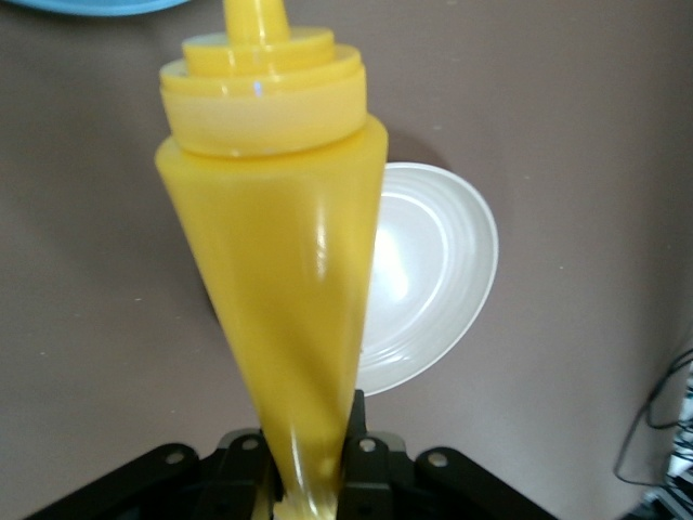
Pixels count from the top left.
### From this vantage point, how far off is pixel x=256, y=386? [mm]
94 mm.

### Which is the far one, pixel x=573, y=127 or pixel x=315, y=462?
Pixel x=573, y=127.

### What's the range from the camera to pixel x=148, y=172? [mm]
227 mm.

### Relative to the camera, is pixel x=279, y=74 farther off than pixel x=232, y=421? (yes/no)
No.

